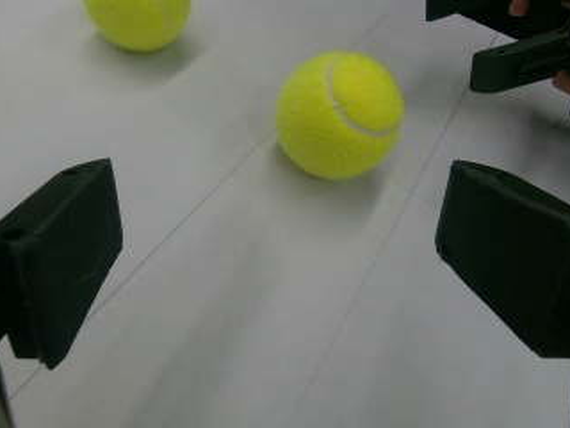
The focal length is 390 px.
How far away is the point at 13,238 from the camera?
0.210 ft

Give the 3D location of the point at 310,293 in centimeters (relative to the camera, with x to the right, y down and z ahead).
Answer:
(1.2, 3.9, 19.1)

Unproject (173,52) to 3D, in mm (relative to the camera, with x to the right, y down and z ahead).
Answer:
(-78, -112, 263)

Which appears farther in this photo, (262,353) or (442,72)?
(442,72)

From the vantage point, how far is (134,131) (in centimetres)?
21.7

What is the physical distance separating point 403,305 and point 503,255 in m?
0.124

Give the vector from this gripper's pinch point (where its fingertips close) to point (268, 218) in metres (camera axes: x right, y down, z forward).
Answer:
(-0.006, 0.007, 0.100)

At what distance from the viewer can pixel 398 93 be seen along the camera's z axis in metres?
0.200

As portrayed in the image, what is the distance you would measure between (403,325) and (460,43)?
0.290 m

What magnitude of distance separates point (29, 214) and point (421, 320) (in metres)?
0.181

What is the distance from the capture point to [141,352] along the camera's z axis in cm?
15.6

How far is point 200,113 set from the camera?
0.238 meters

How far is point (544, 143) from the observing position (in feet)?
1.006

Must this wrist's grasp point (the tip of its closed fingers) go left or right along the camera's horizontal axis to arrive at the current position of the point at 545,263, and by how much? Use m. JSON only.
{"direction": "right", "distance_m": 0.051}

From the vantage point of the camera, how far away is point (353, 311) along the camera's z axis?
191mm

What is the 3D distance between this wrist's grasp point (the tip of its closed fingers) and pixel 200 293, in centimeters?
8.7

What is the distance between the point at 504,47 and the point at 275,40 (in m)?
0.160

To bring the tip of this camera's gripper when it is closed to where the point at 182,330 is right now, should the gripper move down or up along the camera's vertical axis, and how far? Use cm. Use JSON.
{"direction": "down", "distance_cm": 5.5}

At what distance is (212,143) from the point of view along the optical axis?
0.227 metres

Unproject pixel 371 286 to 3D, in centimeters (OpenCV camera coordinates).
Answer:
(4.4, 3.7, 20.1)

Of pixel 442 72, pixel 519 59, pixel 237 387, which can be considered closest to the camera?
pixel 237 387

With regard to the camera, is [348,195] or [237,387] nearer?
[237,387]

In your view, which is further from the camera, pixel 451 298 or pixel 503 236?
pixel 451 298

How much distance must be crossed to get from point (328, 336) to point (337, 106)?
0.107 metres

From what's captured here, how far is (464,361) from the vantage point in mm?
191

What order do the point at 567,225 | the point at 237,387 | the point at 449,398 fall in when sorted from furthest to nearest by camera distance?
the point at 449,398 → the point at 237,387 → the point at 567,225
